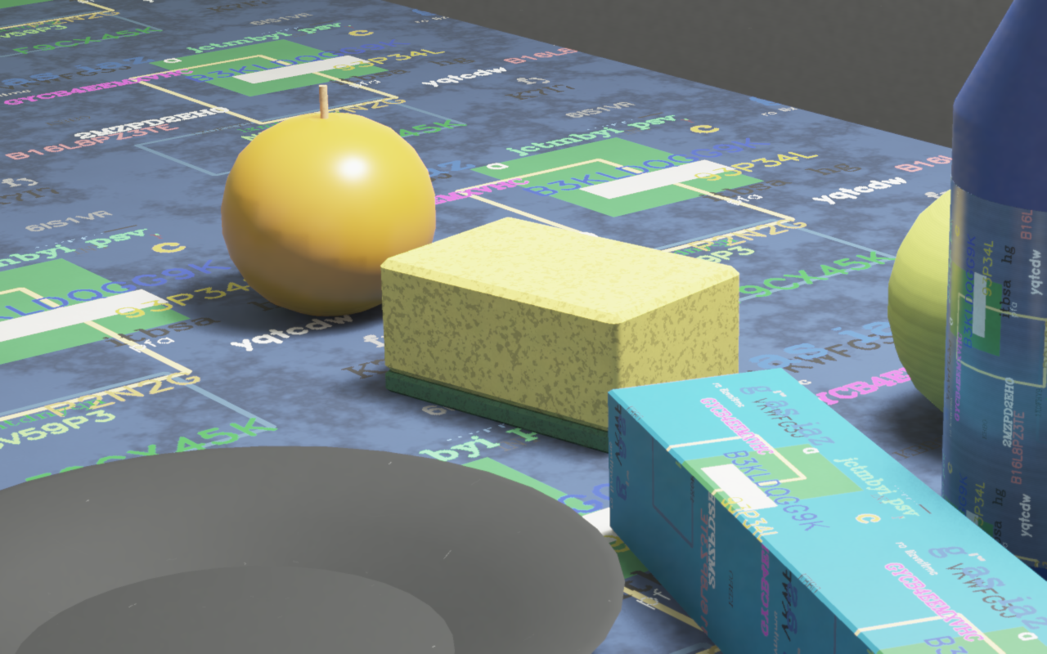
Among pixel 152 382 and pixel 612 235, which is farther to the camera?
pixel 612 235

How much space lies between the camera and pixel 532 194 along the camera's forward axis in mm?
953

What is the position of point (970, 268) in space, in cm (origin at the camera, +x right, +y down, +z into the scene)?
(10.0, -1.3, 58.9)

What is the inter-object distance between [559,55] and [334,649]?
61.3 centimetres

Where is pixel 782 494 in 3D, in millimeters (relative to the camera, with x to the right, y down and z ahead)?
(57, 37, 581)

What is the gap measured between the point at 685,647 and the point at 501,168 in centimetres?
41.7

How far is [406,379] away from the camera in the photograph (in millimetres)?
753

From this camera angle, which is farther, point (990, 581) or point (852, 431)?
point (852, 431)

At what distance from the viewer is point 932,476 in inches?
27.13

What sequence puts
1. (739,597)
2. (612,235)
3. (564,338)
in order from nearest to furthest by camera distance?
(739,597) → (564,338) → (612,235)

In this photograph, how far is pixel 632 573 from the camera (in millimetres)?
634

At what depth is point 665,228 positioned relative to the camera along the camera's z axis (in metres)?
0.91

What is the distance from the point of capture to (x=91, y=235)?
0.92 m

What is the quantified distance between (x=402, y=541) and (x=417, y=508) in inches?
0.44

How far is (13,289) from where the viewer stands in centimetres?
86.0

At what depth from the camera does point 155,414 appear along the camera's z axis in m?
0.75

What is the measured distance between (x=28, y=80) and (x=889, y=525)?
66.7 centimetres
